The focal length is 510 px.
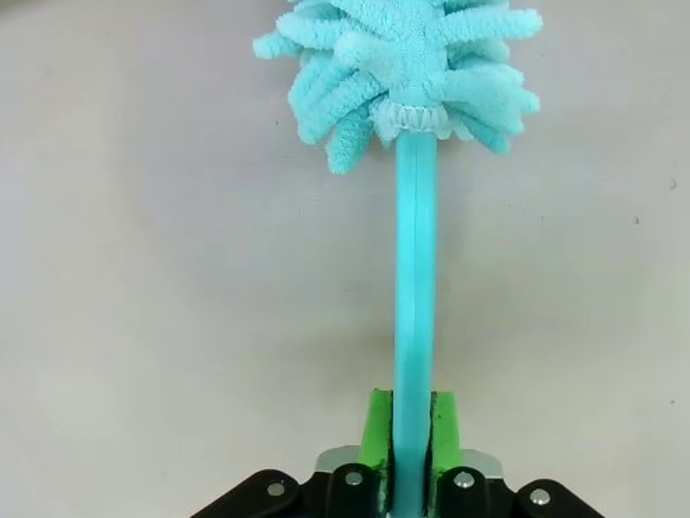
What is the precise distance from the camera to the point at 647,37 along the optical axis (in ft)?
0.57

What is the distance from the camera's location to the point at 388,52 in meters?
0.13

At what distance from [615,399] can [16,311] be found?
31.9cm

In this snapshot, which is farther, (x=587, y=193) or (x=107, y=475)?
(x=107, y=475)

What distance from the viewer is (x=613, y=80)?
0.596ft

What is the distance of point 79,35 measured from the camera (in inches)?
8.44

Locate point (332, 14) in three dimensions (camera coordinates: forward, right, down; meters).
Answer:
(0.136, -0.004, -0.070)

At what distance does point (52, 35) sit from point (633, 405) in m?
0.34

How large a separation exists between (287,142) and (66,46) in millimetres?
130

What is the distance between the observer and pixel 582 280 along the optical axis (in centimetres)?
20.0

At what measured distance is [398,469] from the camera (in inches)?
4.94

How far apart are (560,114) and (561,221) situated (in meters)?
0.04

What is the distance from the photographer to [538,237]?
0.20 meters

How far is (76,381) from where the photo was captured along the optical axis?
0.25 m

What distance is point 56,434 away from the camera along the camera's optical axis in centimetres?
26.5

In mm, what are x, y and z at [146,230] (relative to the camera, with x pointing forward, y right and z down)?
(228, -93, -14)

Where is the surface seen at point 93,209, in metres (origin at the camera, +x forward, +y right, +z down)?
(0.230, -0.124, -0.025)

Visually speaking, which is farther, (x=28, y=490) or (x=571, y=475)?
(x=28, y=490)

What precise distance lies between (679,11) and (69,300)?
1.065 feet

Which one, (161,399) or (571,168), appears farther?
(161,399)
